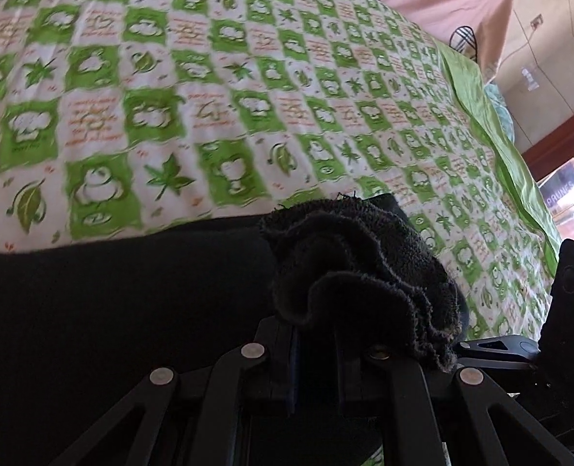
Operator: Distance from camera: which is greater, the green-checked bed near x=176, y=85 or point x=397, y=63?
Robot: point x=397, y=63
Operator: What distance separates point x=295, y=349 from the camera? A rough figure will do.
Robot: 8 centimeters
